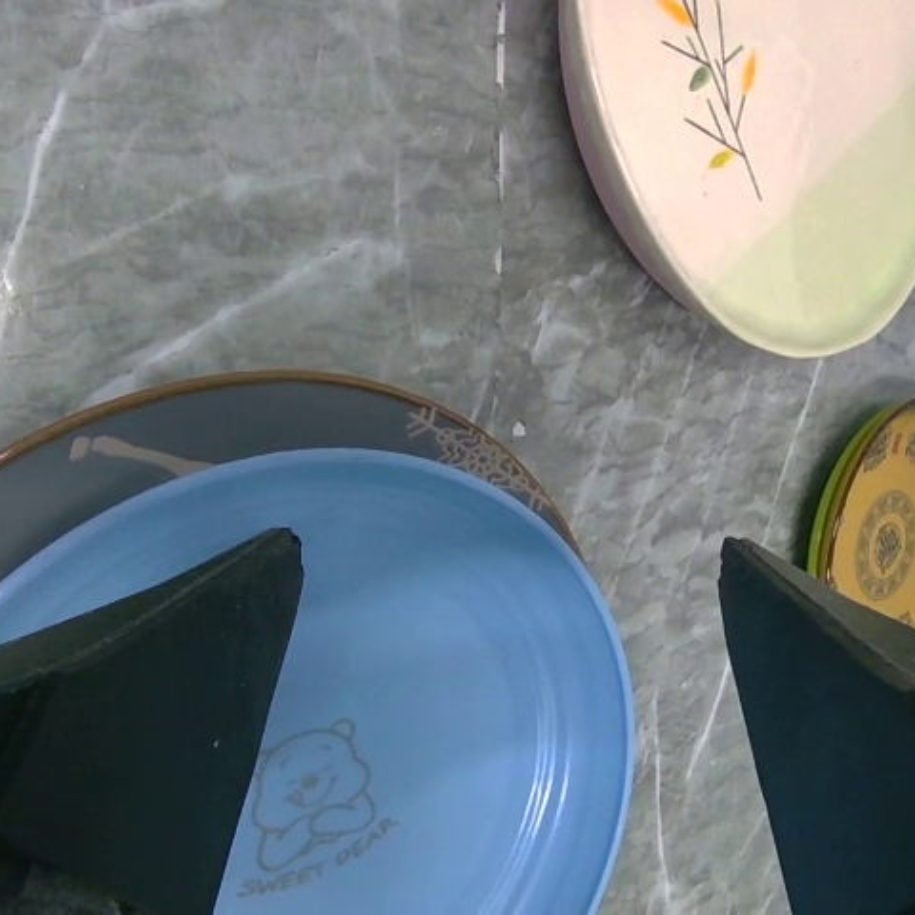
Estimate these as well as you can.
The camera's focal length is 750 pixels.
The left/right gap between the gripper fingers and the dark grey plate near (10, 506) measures 108 millimetres to the left.
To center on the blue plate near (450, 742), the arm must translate left.
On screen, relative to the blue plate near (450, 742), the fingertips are higher.
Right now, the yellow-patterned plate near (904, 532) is 299 millimetres from the gripper tips.
